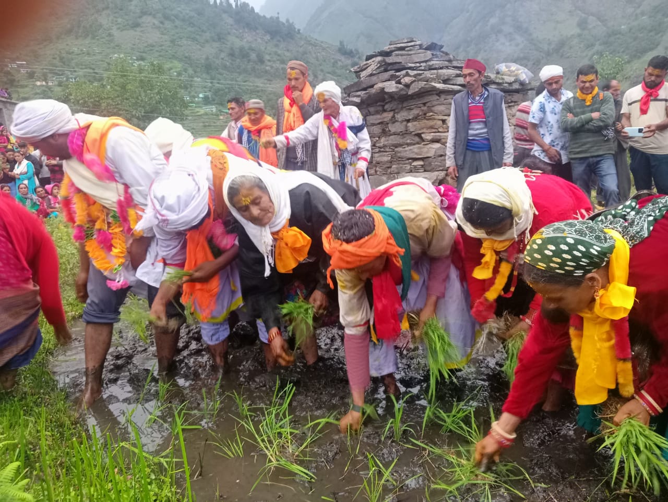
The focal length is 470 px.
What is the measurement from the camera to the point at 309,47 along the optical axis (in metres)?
50.9

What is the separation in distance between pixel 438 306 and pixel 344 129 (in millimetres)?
2958

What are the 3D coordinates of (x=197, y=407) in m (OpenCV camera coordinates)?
(-0.86, 0.99, 2.96)

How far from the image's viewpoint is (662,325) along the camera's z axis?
1678 millimetres

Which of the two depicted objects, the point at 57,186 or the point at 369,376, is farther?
the point at 57,186

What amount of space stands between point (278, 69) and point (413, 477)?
44.2 metres

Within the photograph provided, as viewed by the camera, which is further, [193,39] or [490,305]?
[193,39]

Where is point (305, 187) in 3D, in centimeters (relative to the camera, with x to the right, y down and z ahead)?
(-17, -39, 286)

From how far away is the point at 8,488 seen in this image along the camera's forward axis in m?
1.35

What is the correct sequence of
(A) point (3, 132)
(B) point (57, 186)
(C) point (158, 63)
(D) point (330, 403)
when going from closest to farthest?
(D) point (330, 403)
(B) point (57, 186)
(A) point (3, 132)
(C) point (158, 63)

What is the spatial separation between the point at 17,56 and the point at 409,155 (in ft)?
123

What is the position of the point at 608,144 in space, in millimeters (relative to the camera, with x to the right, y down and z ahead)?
(2921, -1132, 5004)

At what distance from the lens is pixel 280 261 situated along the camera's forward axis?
2.80m

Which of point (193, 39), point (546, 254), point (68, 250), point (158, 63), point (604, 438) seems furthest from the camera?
point (193, 39)

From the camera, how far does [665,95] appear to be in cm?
497

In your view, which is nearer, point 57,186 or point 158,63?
point 57,186

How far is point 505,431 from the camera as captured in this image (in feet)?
6.30

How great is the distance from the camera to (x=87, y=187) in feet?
9.32

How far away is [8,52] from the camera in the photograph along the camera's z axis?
27.6 metres

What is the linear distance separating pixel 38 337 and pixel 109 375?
2.06ft

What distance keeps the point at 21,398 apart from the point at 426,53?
930cm

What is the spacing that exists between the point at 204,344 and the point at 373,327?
194 centimetres

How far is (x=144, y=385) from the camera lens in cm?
330
